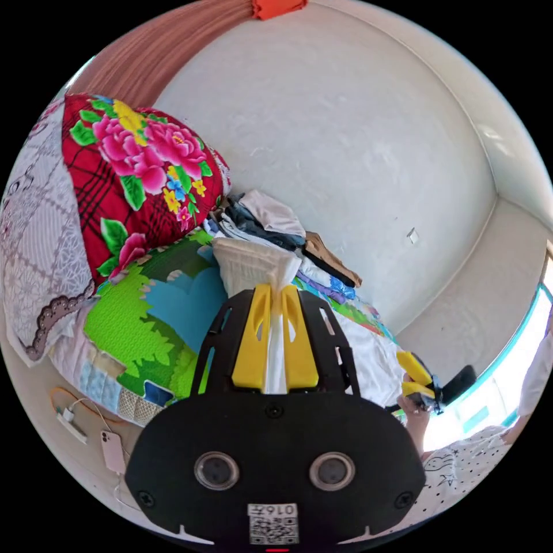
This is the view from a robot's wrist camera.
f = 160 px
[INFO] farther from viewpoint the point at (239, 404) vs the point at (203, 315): the point at (203, 315)
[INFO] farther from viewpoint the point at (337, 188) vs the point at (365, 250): the point at (365, 250)
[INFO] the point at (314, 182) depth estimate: 99 centimetres
